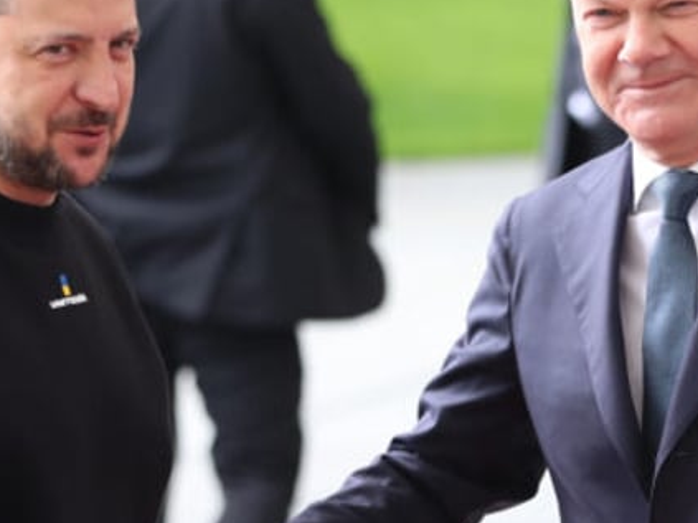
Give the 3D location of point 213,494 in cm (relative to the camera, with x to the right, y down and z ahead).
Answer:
(-39, 68, 1504)

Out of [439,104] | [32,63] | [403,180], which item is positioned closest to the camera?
[32,63]

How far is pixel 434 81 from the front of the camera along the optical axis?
3619 centimetres

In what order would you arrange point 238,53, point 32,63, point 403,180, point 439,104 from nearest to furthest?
point 32,63 < point 238,53 < point 403,180 < point 439,104

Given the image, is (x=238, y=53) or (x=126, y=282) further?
(x=238, y=53)

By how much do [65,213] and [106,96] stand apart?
0.35 m

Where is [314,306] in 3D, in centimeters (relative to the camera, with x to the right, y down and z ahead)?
(-7, 9, 1089)

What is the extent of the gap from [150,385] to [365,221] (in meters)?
5.45

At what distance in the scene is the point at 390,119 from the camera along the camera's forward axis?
1319 inches

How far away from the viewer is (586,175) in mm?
6120

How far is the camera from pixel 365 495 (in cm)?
629

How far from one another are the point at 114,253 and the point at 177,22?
469 cm

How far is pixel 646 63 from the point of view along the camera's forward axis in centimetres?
561

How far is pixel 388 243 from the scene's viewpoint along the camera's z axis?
23515 millimetres

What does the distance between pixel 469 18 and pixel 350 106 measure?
92.7 ft

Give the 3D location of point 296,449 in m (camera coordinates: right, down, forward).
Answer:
(-0.11, 0.40, 10.98)

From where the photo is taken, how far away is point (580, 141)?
11718 millimetres

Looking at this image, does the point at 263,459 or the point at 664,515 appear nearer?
the point at 664,515

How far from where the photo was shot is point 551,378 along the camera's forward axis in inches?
228

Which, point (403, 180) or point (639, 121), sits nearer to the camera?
point (639, 121)

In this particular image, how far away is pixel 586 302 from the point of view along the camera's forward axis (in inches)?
227

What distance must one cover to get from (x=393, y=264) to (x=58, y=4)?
17.0m

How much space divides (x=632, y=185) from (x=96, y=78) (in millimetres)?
735
